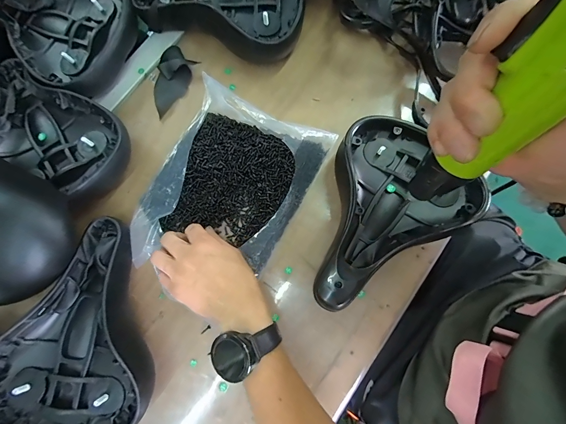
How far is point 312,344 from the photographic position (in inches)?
14.90

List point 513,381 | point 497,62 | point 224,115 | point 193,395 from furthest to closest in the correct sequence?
point 224,115
point 193,395
point 513,381
point 497,62

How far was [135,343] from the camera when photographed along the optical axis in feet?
1.136

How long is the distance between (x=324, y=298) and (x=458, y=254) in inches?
10.49

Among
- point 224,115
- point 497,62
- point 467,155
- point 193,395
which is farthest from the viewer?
point 224,115

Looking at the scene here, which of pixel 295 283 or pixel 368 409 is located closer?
pixel 295 283

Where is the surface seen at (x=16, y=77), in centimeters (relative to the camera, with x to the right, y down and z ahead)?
(-37.6, -19.0, 41.6)

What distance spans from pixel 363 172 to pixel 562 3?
25.7cm

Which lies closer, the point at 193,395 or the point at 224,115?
the point at 193,395

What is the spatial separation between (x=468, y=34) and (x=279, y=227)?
0.377 m

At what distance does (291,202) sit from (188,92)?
0.235 metres

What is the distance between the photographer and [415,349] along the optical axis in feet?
1.484

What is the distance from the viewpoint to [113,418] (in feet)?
1.055

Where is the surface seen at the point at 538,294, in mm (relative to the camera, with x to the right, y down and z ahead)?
(336, 108, 387)

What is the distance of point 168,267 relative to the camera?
325 mm

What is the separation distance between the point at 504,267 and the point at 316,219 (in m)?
0.302

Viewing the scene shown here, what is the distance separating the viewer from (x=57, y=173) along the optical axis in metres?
0.369

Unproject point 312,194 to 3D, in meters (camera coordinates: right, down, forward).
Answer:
(0.042, -0.025, 0.414)

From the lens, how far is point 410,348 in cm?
45.5

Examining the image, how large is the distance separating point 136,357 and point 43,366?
11.0 centimetres

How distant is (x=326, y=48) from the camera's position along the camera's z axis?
473mm

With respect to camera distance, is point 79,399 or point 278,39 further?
point 278,39

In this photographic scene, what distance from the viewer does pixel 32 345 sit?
33.5 cm
